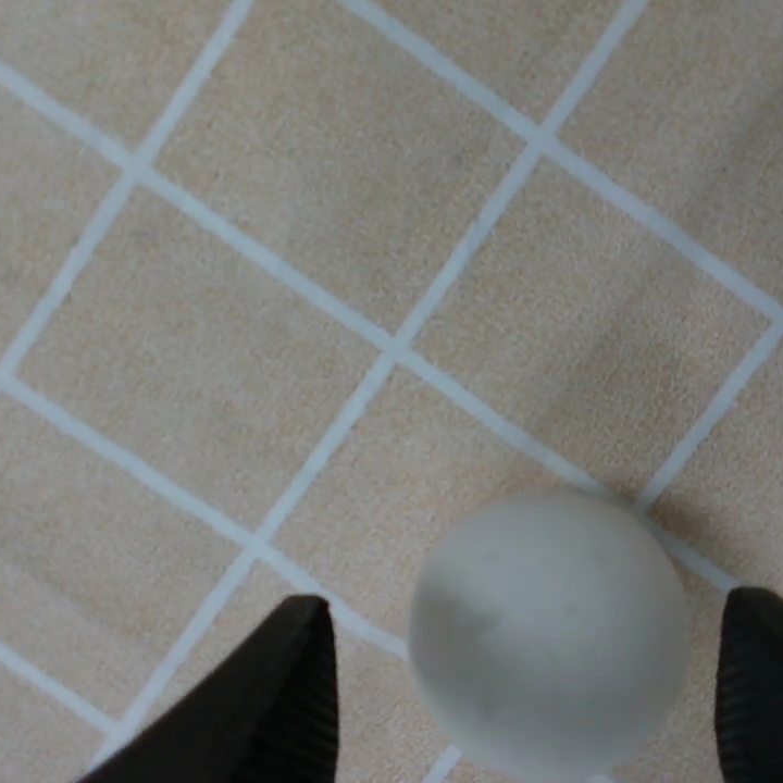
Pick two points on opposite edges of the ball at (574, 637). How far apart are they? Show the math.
Physical span: about 4.0 cm
Endpoints: (408, 637), (688, 637)
Apparent span = 688 - 408 = 280 px
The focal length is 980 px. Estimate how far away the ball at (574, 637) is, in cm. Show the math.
Distance = focal length * physical span / apparent span = 980 * 4.0 / 280 = 14.0 cm
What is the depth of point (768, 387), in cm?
15.6
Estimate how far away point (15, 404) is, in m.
0.157
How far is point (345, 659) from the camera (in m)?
0.163
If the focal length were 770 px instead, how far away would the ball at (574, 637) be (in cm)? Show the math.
Distance = focal length * physical span / apparent span = 770 * 4.0 / 280 = 11.0 cm
